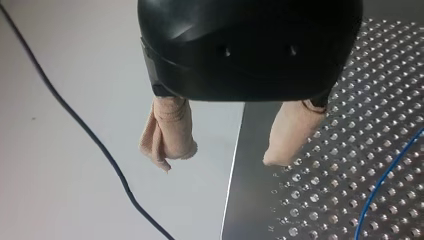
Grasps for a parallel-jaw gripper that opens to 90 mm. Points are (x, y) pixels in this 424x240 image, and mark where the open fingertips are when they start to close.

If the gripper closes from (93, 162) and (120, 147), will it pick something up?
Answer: Yes

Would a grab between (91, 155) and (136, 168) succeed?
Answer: No

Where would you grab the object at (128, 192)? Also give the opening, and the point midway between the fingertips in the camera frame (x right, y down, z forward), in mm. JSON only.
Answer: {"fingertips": [[88, 161], [117, 135]], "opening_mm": 37, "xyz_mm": [-109, 18, 296]}

